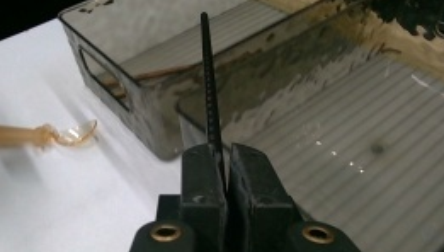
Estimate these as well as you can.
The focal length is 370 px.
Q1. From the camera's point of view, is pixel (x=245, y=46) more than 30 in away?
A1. No.

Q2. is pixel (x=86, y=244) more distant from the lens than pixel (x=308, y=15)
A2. No.

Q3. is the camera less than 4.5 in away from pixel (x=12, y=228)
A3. No.

